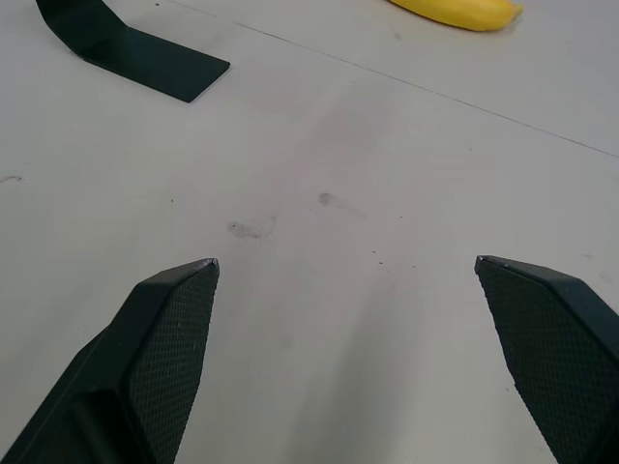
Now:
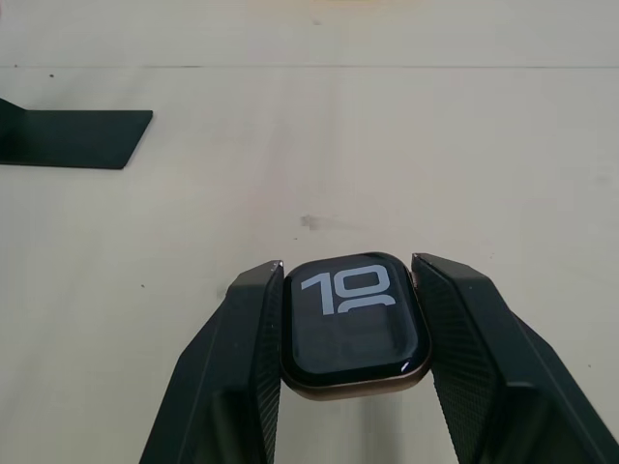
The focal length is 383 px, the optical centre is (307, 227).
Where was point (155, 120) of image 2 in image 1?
[229, 72]
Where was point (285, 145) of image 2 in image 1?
[330, 131]
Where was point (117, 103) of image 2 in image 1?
[203, 47]
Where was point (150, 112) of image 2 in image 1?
[228, 64]
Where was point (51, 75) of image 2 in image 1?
[157, 4]
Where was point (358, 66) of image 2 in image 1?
[418, 87]
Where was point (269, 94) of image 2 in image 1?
[333, 84]
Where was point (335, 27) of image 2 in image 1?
[412, 47]
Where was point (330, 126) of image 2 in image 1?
[373, 129]
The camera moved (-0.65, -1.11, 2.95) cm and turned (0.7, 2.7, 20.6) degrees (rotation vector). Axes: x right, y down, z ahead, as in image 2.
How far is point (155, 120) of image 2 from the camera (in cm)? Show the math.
Same point in image 1: (229, 72)
Lens distortion: small
Corrected for the turn = (229, 72) rotated by (-0.7, -2.7, -20.6) degrees = (161, 116)
Shift in x = 161 - 155 = 6 px, too small to triangulate
Depth: about 25.0 cm
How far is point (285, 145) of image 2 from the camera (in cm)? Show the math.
Same point in image 1: (330, 131)
Lens distortion: small
Corrected for the turn = (330, 131) rotated by (-0.7, -2.7, -20.6) degrees = (278, 137)
Shift in y = 137 - 145 = -8 px, too small to triangulate
Depth: about 22.5 cm
